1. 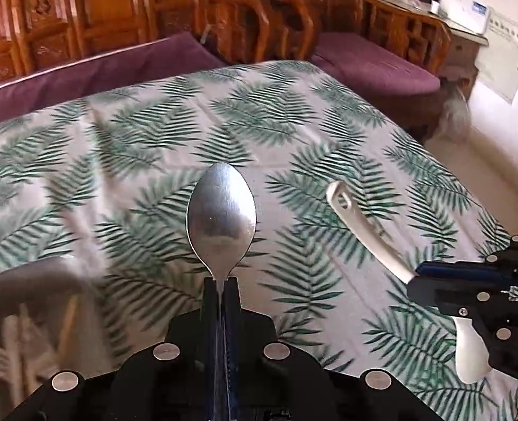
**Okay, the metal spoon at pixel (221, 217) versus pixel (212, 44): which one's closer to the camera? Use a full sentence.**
Depth-wise, of the metal spoon at pixel (221, 217) and pixel (212, 44), the nearer is the metal spoon at pixel (221, 217).

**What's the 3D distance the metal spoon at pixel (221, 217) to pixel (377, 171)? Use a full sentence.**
The 3D distance between the metal spoon at pixel (221, 217) and pixel (377, 171) comes to 35.3 cm.

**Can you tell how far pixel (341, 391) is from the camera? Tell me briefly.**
Along the camera's viewing axis, pixel (341, 391) is 7.3 cm out.

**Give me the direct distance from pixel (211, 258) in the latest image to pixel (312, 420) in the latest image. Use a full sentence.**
The actual distance between pixel (211, 258) in the latest image and pixel (312, 420) in the latest image is close to 8.5 cm.

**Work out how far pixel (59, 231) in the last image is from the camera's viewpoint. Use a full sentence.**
In camera coordinates, pixel (59, 231) in the last image has a depth of 30.7 cm.

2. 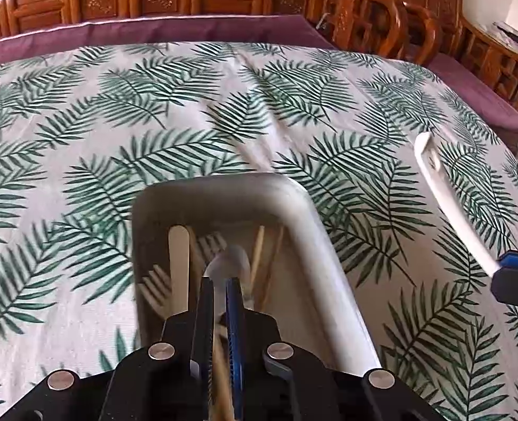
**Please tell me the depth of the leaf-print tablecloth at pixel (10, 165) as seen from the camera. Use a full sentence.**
Measured from the camera, the leaf-print tablecloth at pixel (10, 165) is 26.6 cm away.

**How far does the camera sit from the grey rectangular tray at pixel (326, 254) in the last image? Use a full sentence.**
The camera's distance to the grey rectangular tray at pixel (326, 254) in the last image comes out to 20.2 cm.

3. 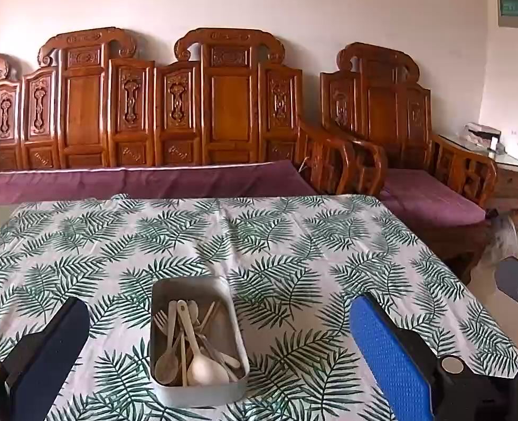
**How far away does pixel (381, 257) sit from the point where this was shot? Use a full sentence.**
In this image, the depth of pixel (381, 257) is roughly 69.4 cm.

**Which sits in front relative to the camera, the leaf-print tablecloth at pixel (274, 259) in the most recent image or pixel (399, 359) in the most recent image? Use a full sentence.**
Depth-wise, of the leaf-print tablecloth at pixel (274, 259) in the most recent image and pixel (399, 359) in the most recent image, the nearer is pixel (399, 359) in the most recent image.

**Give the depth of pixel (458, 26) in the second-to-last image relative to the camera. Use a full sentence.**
From where the picture was taken, pixel (458, 26) in the second-to-last image is about 117.6 cm away.

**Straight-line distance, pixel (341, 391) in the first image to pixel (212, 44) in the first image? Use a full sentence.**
The actual distance between pixel (341, 391) in the first image and pixel (212, 44) in the first image is close to 110.7 cm.

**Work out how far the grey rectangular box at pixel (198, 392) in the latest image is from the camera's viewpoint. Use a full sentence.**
Along the camera's viewing axis, the grey rectangular box at pixel (198, 392) in the latest image is 33.3 cm out.

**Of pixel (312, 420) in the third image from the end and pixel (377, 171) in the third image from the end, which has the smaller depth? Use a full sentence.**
Looking at pixel (312, 420) in the third image from the end and pixel (377, 171) in the third image from the end, what sits nearer the lens is pixel (312, 420) in the third image from the end.

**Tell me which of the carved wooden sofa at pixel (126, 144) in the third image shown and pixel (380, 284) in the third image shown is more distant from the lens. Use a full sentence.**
Of the carved wooden sofa at pixel (126, 144) in the third image shown and pixel (380, 284) in the third image shown, the more distant from the viewpoint is the carved wooden sofa at pixel (126, 144) in the third image shown.

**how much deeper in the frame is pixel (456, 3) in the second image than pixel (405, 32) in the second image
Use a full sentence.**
Seen from the camera, pixel (456, 3) in the second image lies further off than pixel (405, 32) in the second image by about 47.1 cm.

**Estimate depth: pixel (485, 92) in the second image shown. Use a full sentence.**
As far as I can tell, pixel (485, 92) in the second image shown is 97.9 cm from the camera.

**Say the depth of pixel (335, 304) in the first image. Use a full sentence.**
The distance from the camera to pixel (335, 304) in the first image is 29.0 cm.

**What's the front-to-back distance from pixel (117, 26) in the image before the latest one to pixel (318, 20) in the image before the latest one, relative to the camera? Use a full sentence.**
The range offset of pixel (318, 20) in the image before the latest one beyond pixel (117, 26) in the image before the latest one is 18.3 cm.

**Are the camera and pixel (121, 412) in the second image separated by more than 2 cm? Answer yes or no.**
yes

